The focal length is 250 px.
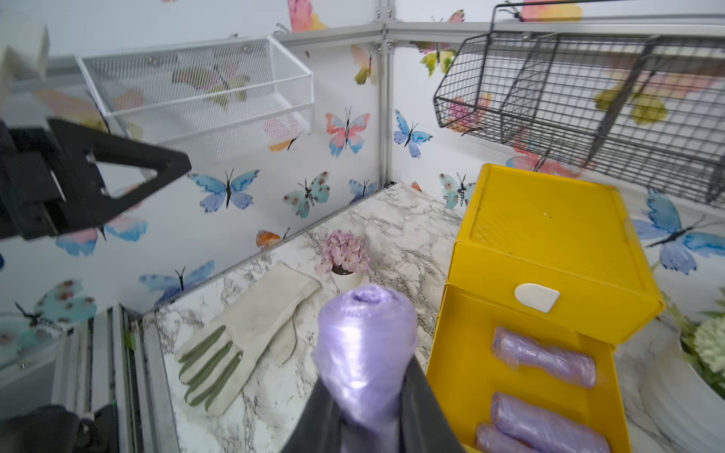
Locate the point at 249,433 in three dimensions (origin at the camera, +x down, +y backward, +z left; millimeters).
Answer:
(273, -356, 161)

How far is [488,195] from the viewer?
36.3 centimetres

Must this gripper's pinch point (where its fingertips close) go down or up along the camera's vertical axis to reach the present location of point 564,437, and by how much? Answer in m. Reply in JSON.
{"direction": "down", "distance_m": 0.150}

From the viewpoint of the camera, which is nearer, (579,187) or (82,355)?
(579,187)

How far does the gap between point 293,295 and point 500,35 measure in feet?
1.87

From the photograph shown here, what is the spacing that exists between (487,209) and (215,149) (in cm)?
38.6

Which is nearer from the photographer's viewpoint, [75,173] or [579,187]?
[75,173]

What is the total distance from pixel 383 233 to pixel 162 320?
49.6 cm

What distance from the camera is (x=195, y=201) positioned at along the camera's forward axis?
54.0cm

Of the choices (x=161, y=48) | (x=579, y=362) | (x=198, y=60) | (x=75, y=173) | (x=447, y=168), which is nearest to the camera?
(x=75, y=173)

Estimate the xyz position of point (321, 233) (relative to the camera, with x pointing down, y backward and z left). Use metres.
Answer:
(0.021, -0.658, 0.110)

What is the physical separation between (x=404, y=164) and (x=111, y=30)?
0.64 m

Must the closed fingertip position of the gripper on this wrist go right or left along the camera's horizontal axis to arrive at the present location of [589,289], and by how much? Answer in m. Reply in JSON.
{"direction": "right", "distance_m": 0.223}

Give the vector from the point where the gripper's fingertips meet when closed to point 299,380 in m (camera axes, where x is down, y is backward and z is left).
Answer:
(0.181, -0.308, 0.104)

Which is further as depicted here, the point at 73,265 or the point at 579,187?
the point at 73,265

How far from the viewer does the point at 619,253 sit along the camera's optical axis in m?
0.27

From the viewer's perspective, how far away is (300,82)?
0.41 metres

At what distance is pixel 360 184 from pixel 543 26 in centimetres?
53.2

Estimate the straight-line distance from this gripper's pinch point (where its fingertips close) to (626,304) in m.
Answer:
0.29

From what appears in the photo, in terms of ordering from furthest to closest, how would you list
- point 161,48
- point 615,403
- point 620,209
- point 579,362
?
1. point 161,48
2. point 620,209
3. point 579,362
4. point 615,403

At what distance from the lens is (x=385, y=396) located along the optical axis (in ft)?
0.24

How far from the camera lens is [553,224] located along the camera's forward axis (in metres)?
0.31

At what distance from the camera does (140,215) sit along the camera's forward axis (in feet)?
1.60

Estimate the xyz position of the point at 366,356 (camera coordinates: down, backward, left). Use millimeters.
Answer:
(35, -72, -1)

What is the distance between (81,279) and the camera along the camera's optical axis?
471 millimetres

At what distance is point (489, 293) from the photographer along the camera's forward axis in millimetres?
312

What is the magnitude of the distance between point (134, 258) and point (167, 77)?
1.122 ft
